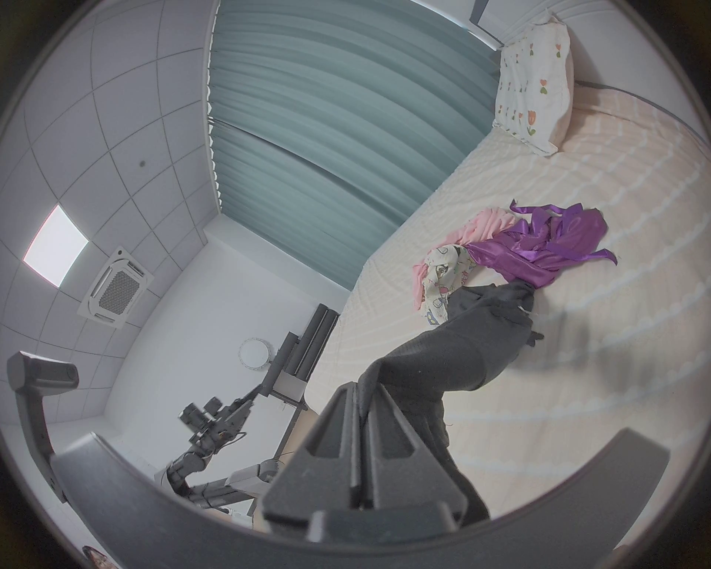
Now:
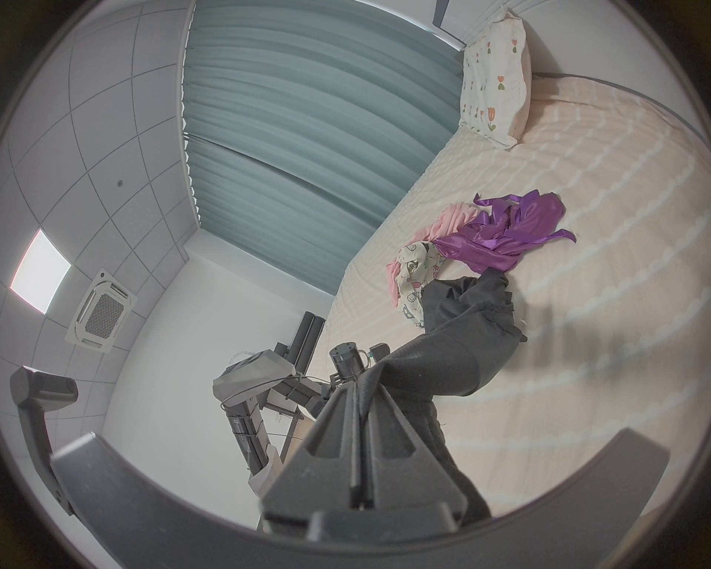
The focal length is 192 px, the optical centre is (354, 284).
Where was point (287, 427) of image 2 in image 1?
[289, 417]
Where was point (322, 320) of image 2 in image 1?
[336, 314]
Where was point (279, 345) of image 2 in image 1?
[290, 334]
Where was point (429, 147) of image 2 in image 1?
[459, 147]
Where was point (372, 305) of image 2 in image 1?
[391, 305]
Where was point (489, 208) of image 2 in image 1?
[528, 216]
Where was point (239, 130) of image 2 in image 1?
[265, 117]
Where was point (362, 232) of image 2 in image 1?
[383, 228]
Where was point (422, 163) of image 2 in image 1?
[451, 162]
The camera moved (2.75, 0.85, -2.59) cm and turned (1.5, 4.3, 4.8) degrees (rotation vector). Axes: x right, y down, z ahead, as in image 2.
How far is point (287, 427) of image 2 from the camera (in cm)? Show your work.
Match in image 1: (289, 417)
Lens distortion: too large to triangulate
Depth: about 241.7 cm
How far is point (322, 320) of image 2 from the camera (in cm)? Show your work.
Match in image 1: (336, 314)
Lens distortion: small
Without the rotation = (336, 314) rotated by (-1.5, -4.3, -4.8) degrees = (324, 322)
Shift in x = 324 - 322 = 2 px, too small to triangulate
Depth: about 311.0 cm
